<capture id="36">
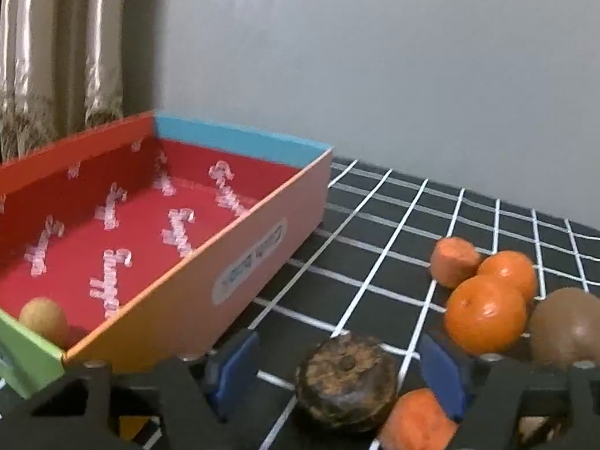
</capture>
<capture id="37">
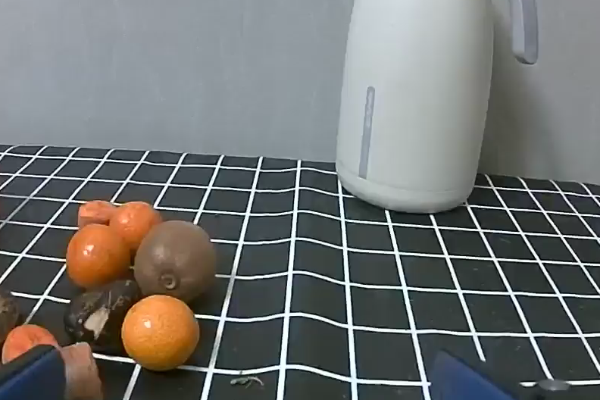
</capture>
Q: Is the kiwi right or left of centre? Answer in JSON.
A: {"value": "left"}
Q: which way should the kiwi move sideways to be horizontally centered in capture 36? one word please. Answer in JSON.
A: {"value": "left"}
